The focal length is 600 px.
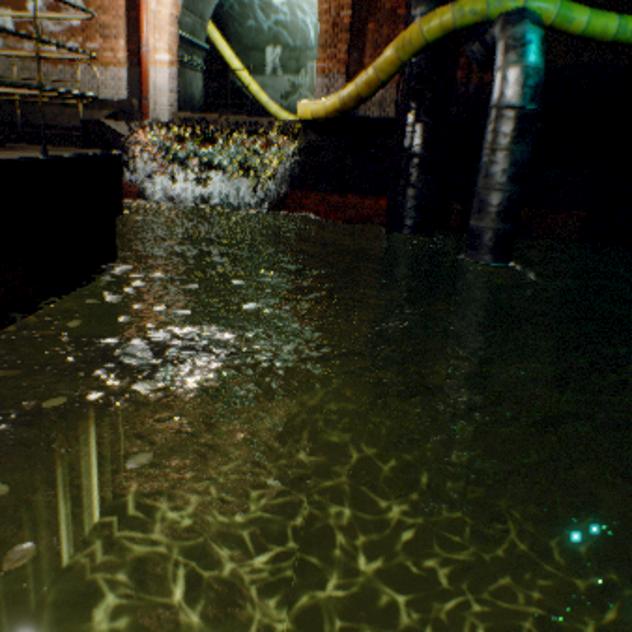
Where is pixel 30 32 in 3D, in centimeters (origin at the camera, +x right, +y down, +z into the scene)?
(-624, -614, 1301)

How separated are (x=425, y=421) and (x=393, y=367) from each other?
135cm

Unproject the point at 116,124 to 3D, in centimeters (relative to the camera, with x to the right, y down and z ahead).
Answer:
(-388, -368, 1156)

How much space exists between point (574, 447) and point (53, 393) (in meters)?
9.21

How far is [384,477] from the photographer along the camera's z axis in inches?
398

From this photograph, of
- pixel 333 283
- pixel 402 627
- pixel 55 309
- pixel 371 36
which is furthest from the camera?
pixel 371 36

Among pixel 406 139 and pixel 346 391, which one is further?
pixel 346 391

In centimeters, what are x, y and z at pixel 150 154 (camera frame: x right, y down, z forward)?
(-312, -300, 1120)

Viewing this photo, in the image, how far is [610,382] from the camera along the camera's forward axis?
1176 cm

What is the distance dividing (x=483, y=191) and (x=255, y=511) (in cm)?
555

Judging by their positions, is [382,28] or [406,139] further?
[382,28]

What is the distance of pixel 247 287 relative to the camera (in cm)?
1206

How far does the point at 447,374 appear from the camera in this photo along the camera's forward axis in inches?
356

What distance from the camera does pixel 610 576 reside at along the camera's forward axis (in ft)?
27.8

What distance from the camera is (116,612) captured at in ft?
20.4

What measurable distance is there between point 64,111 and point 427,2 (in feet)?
25.8

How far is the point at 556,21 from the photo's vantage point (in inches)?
360

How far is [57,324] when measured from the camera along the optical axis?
5.64m

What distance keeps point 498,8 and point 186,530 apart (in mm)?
8653

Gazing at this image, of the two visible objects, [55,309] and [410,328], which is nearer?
[55,309]

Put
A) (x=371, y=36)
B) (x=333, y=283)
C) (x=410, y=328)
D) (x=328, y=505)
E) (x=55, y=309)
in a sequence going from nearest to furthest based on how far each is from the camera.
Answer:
1. (x=55, y=309)
2. (x=328, y=505)
3. (x=410, y=328)
4. (x=333, y=283)
5. (x=371, y=36)

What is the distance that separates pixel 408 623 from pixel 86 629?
3864 mm

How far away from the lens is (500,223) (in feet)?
26.7
